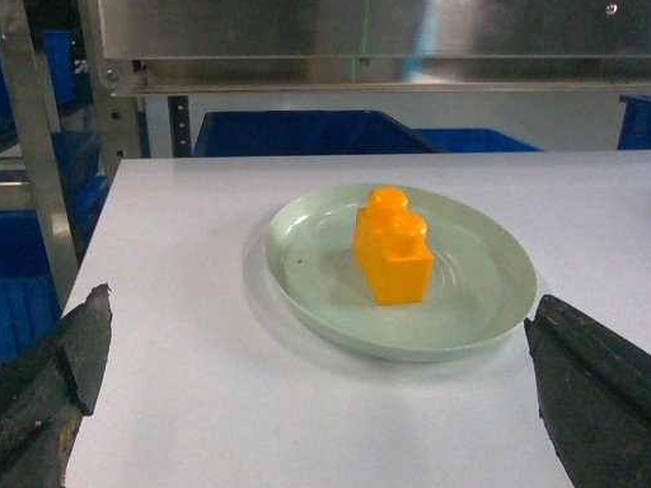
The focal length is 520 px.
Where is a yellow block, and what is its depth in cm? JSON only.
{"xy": [390, 245], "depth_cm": 32.1}
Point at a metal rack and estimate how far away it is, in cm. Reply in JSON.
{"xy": [32, 93], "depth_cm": 54.4}
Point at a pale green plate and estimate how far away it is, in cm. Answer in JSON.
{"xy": [481, 310], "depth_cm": 33.1}
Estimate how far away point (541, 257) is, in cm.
38.7
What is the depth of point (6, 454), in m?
0.070
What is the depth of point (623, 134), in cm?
109.6
